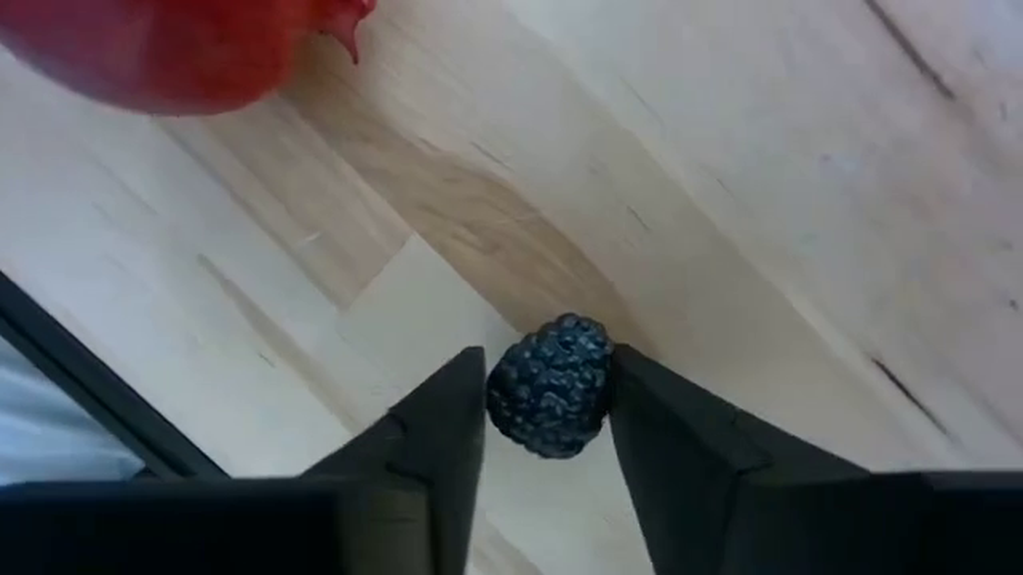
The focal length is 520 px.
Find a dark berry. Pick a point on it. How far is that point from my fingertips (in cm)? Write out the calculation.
Where the fingertips would meet: pixel (559, 374), depth ~ 10.9 cm
Dark berry: pixel (550, 385), depth ~ 9.6 cm
Forward = object depth - fingertip depth = 9.6 - 10.9 = -1.3 cm
Right of the fingertips ~ -0.3 cm
Down from the fingertips ~ 0.0 cm
Distance = sqrt(forward**2 + right**2 + down**2) = sqrt((-1.3)**2 + (-0.3)**2 + 0.0**2) = 1.3 cm
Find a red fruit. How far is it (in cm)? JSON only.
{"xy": [176, 45], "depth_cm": 6.6}
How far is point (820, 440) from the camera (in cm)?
10.0
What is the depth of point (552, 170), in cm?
9.4
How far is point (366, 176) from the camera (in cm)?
10.2
